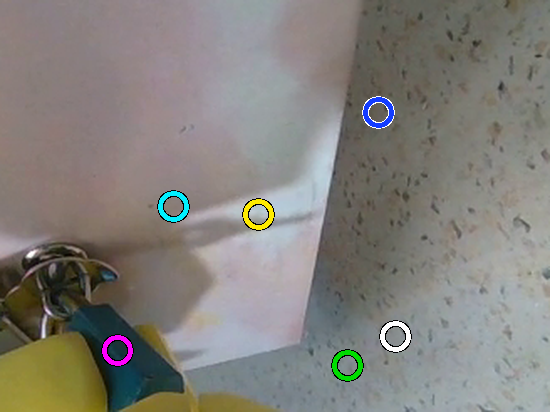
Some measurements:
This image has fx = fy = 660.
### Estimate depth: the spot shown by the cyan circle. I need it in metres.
0.113 m

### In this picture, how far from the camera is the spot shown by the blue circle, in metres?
0.179 m

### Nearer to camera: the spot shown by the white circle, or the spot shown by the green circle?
The spot shown by the white circle

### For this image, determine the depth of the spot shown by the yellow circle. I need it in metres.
0.125 m

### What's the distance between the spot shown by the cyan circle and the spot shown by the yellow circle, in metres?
0.019 m

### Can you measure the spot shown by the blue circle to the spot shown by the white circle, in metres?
0.065 m

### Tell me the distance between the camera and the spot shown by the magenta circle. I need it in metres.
0.101 m

